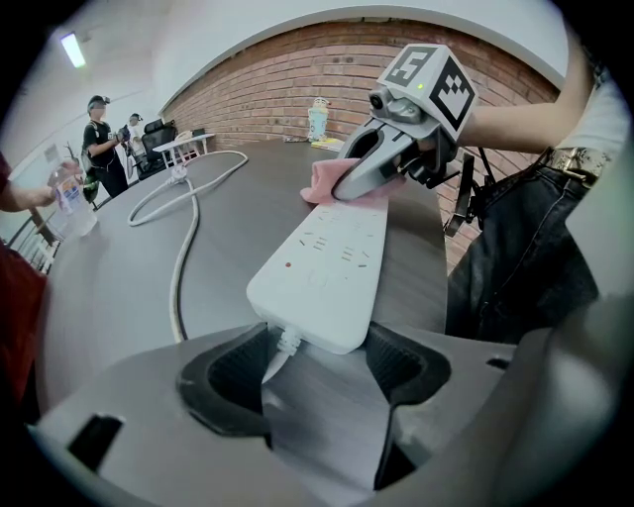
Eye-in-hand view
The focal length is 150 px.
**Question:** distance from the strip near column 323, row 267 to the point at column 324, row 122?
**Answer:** It comes to 78.9 centimetres.

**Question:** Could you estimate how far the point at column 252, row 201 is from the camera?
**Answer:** 22.3 centimetres from the camera.

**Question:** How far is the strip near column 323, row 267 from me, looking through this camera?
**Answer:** That's 11.2 centimetres.

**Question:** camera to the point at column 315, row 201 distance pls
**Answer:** 17.5 centimetres, roughly.

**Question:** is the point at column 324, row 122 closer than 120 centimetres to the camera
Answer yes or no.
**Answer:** Yes

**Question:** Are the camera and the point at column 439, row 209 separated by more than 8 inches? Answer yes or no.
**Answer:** Yes

